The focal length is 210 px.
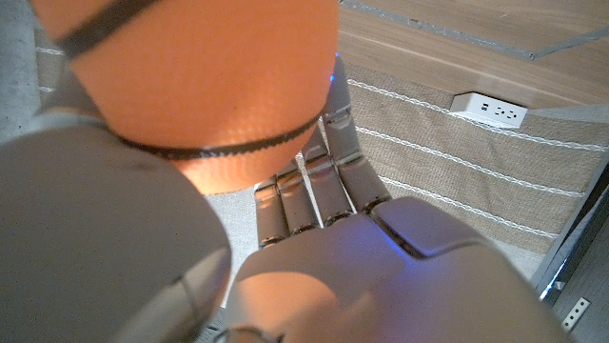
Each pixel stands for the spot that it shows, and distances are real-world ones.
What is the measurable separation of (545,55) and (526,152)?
1.209ft

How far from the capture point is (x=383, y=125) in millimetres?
579

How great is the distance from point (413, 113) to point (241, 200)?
54.0 centimetres

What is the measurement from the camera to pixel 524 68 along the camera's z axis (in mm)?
329

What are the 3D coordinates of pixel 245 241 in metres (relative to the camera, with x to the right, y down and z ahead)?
(-0.176, 0.192, 0.684)

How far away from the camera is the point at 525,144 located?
542 mm

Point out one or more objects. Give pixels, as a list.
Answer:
- ball [206,81]

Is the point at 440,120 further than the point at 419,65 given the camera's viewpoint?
Yes

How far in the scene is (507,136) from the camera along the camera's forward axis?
1.792ft

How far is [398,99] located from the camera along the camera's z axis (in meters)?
0.566

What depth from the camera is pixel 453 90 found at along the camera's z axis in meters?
0.516

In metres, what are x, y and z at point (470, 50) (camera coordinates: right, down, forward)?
(0.268, -0.182, 0.334)

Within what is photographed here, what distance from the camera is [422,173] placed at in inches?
23.14

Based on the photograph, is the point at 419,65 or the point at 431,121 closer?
the point at 419,65

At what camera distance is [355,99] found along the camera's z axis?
57.4 centimetres

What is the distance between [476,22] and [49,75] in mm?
1077

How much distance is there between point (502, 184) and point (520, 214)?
93 mm
